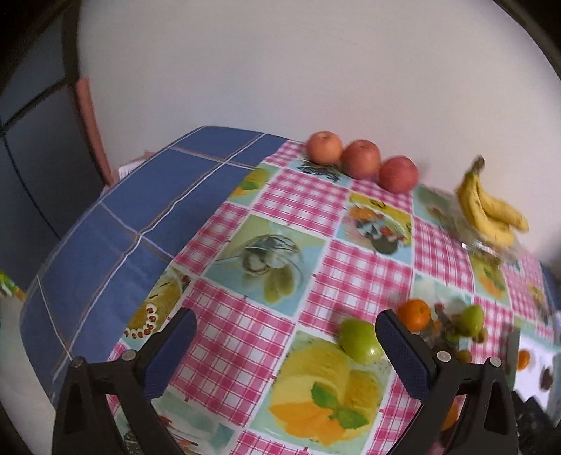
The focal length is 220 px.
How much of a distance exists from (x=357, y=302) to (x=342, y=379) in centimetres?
8.8

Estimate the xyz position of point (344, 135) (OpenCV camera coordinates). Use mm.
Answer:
(129, -237, 407)

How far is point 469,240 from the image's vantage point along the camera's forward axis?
26.7 cm

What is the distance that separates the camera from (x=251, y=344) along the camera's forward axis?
0.193 metres

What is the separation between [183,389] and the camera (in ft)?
0.516

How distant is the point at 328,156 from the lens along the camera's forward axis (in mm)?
365

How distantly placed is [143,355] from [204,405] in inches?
5.52

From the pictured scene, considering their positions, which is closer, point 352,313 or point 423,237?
point 352,313

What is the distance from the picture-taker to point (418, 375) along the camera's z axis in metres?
0.059

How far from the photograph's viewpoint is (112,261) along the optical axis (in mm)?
237

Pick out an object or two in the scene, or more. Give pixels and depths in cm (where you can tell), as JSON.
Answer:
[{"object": "dark brown fruit", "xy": [546, 376]}, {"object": "orange mandarin", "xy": [523, 359]}, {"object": "green apple", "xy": [359, 340], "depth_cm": 17.1}]

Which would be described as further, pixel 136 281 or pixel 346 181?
pixel 346 181

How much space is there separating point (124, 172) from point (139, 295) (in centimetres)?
62.9

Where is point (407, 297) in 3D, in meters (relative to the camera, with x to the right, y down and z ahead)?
(0.152, 0.064, 0.228)

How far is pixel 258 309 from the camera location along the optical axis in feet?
0.707

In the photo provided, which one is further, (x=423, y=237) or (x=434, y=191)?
(x=434, y=191)

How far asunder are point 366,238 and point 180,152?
0.427 meters

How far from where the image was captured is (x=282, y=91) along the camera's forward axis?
0.388 metres
